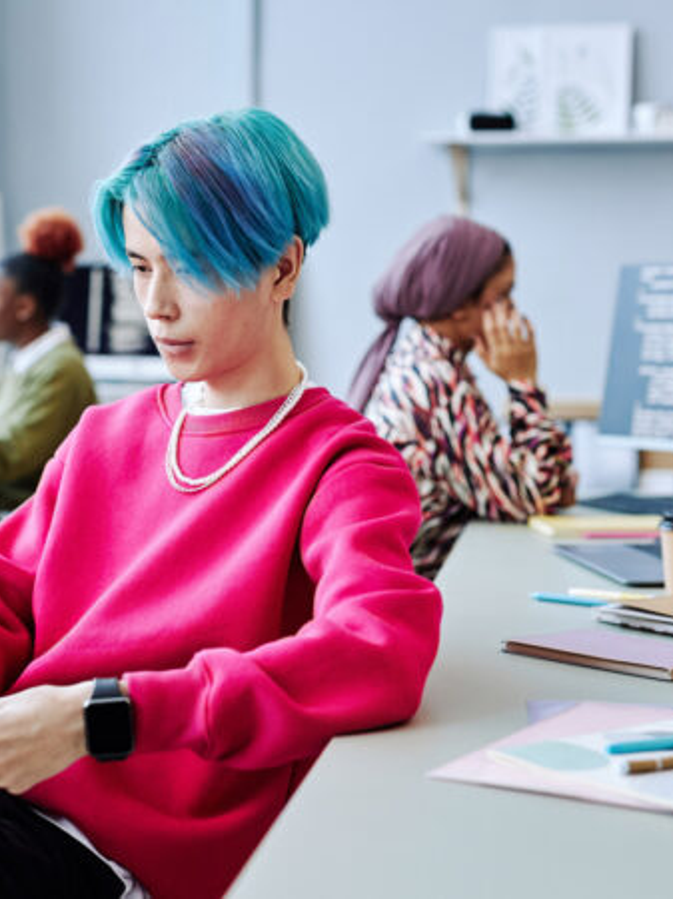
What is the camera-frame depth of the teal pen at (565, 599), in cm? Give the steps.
Edge pixels: (532, 595), (605, 604)
True span across the view ~ 8.1 cm
Span in pixels = sqrt((605 - 532)**2 + (604 - 595)**2) = 74 px
Focal length ~ 1390 px
Distance from the camera = focal length * true span / span in pixels = 1390 * 8.1 / 74 = 152.1 cm
